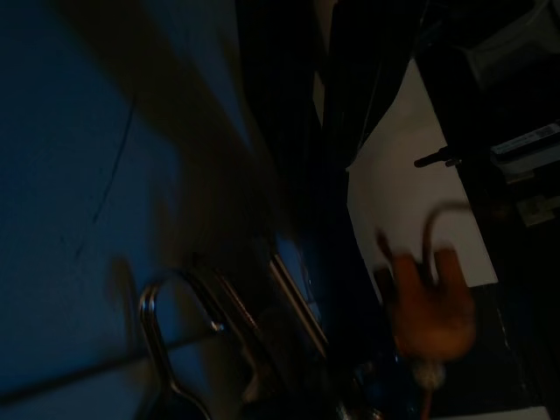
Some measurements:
Along the viewing direction, how far away is the surface at column 521, row 51? I need it in metres.

around 0.166 m

Kindly provide the distance between the surface at column 499, row 41 and the surface at column 521, row 51. I need it in metres.

around 0.013 m

Estimate, in the real 3D scene, the distance from the surface at column 137, row 267 to the surface at column 495, row 36. I need it in metres.

around 0.198 m

Please tell me the depth of the surface at column 499, row 41 as seen from the camera. I need it in metres.

around 0.174 m

If I'm looking through this camera, how far away is the surface at column 495, row 36? I need it in metres.

around 0.172 m

In this picture, how far from the camera is the surface at column 218, row 141? I need it in metres.

around 0.123 m

How much distance separates the camera from the surface at column 137, row 267? I need it in metres.

around 0.072 m

